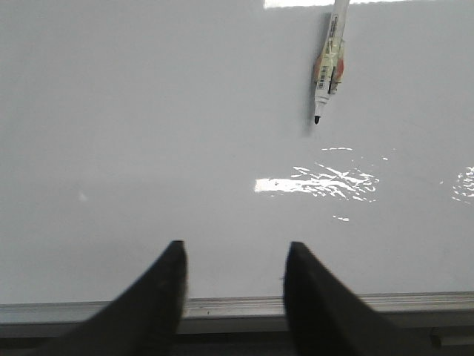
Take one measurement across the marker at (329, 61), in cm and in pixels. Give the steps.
Real size ≈ 2.6 cm
Edge pixels: (316, 60), (342, 62)
Apparent size = sqrt((342 - 316)^2 + (62 - 60)^2) = 26 px
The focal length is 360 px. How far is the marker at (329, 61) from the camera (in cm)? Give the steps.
Depth = focal length * real size / apparent size = 360 * 2.6 / 26 = 36.0 cm
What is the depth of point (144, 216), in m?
0.370
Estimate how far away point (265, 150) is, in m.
0.378
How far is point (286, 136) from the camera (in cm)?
38.0
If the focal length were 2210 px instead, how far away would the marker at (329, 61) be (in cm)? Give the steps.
Depth = focal length * real size / apparent size = 2210 * 2.6 / 26 = 221.0 cm
